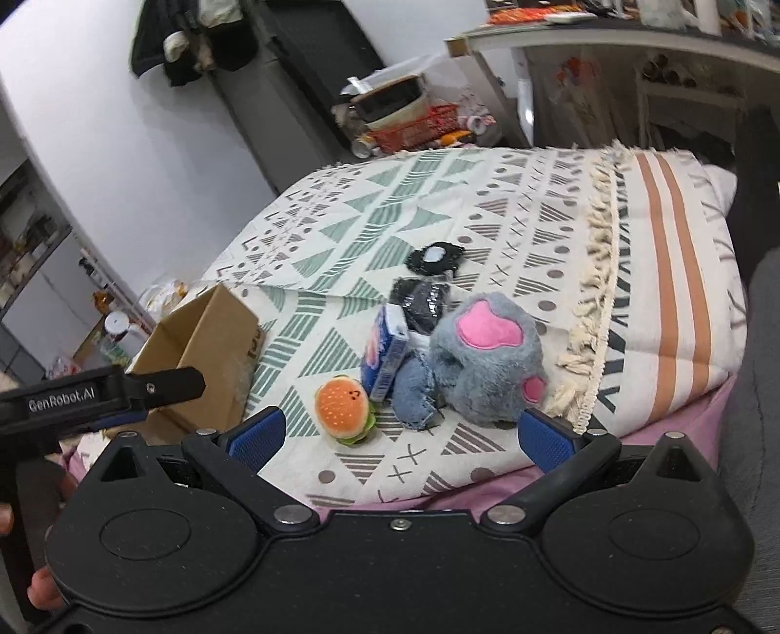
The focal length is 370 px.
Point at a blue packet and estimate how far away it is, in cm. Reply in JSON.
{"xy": [388, 337], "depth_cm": 27.8}
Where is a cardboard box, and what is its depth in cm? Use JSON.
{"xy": [212, 333], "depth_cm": 36.3}
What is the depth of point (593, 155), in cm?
47.0
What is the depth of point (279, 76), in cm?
77.8
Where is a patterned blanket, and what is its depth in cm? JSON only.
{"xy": [567, 232], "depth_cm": 39.3}
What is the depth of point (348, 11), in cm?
84.9
